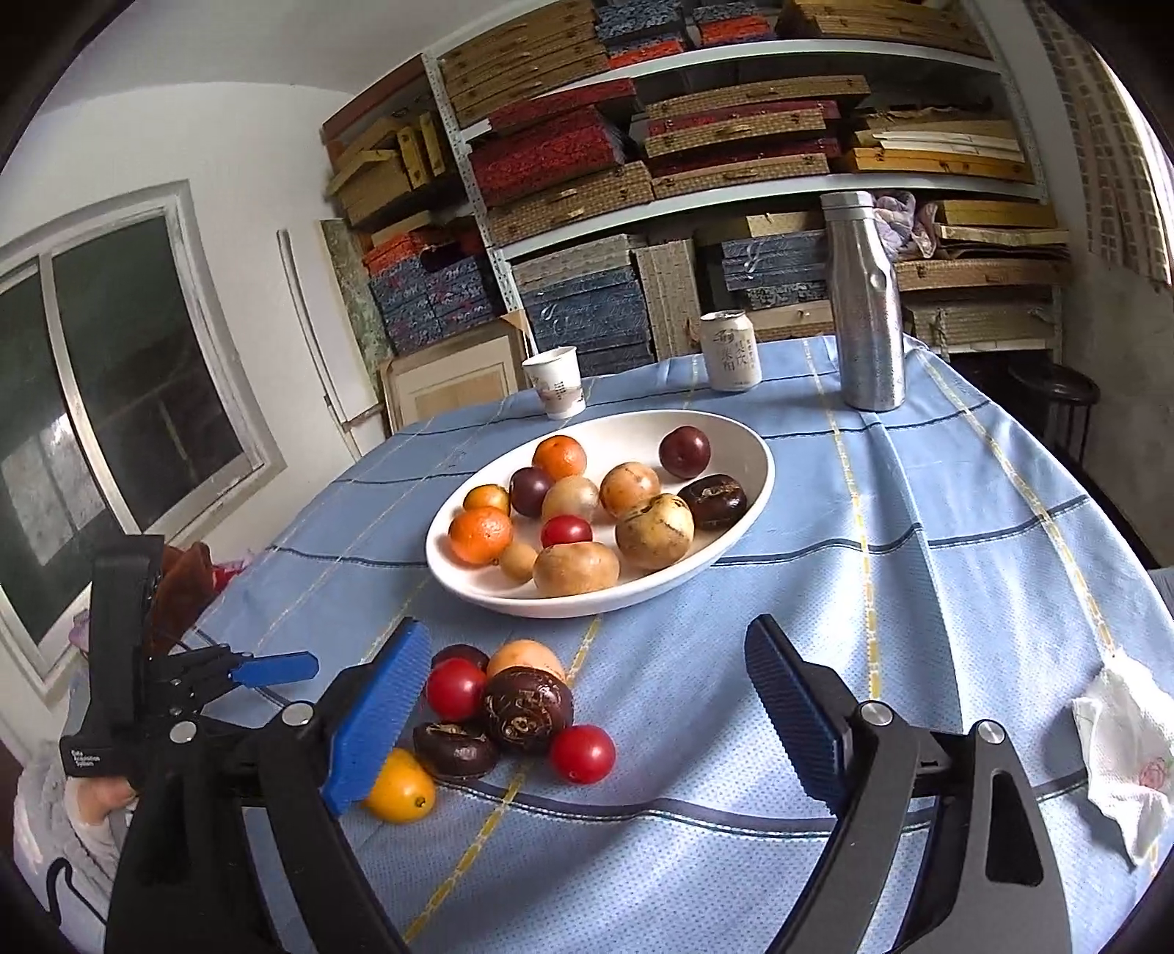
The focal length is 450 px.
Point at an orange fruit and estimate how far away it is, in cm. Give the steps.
Position in the image: (478, 534)
Opposite edges: (451, 543), (512, 528)
Apparent span = sqrt((512 - 451)^2 + (543 - 528)^2) = 63 px
Actual span ≈ 4.4 cm
Distance = focal length * actual span / apparent span = 450 * 4.4 / 63 = 31.4 cm
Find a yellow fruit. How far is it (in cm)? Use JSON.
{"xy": [401, 796], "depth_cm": 14.9}
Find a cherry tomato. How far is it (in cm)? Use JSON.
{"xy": [580, 750], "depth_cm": 16.0}
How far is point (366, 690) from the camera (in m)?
0.079
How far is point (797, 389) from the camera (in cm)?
45.5
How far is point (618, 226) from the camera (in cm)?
123.1
